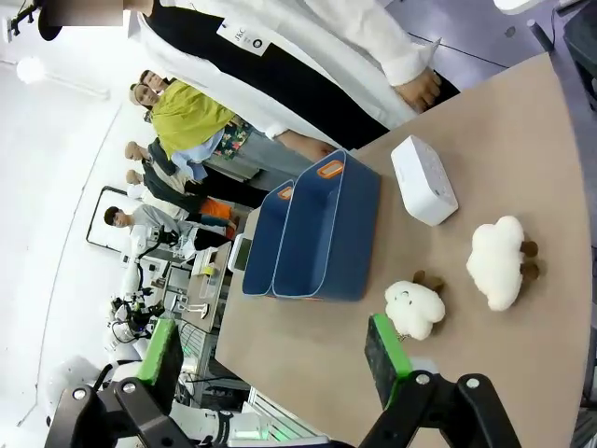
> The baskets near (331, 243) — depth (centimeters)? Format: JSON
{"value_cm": 54.6}
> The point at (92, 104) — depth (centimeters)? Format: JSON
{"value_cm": 455.7}
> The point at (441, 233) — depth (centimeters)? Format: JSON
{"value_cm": 46.8}
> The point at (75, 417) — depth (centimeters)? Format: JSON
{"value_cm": 6.9}
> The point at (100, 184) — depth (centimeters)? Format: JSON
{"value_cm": 450.2}
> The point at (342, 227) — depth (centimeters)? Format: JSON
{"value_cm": 56.4}
